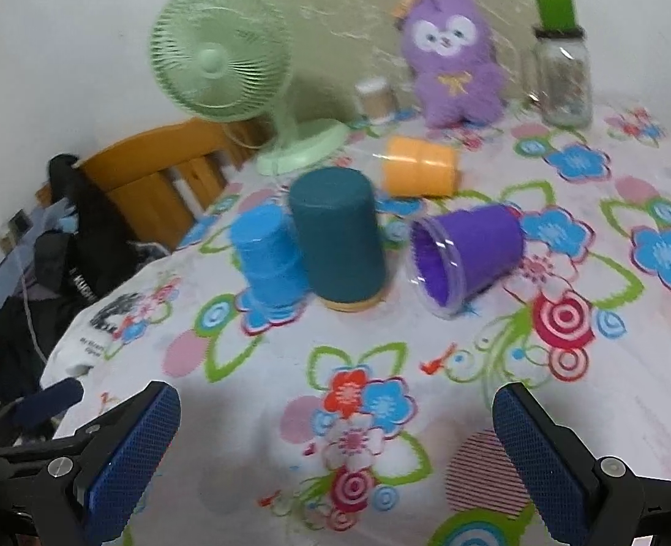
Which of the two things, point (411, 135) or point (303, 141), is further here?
point (303, 141)

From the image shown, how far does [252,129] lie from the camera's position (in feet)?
2.31

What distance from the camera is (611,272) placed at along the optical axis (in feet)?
0.80

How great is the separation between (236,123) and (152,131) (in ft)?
0.79

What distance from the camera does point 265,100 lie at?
1.597ft

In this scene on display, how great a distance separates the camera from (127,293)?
665mm

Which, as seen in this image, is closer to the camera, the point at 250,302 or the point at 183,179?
the point at 250,302

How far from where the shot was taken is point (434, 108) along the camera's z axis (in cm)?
50.3

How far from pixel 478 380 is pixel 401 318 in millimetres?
83

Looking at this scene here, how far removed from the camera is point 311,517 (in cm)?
19.5

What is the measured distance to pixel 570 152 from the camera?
0.38 metres

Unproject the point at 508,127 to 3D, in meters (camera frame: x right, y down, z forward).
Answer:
(0.245, -0.207, 0.466)

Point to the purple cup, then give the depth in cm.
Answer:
[468,257], 24.0 cm

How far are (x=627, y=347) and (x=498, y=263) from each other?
0.380 feet

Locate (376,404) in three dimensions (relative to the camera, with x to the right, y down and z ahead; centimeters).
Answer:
(2.7, 8.8, 24.2)

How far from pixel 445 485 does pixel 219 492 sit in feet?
0.50

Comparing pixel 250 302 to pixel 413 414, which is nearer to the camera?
pixel 413 414

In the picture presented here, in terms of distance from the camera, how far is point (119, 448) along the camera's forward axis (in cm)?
7.2
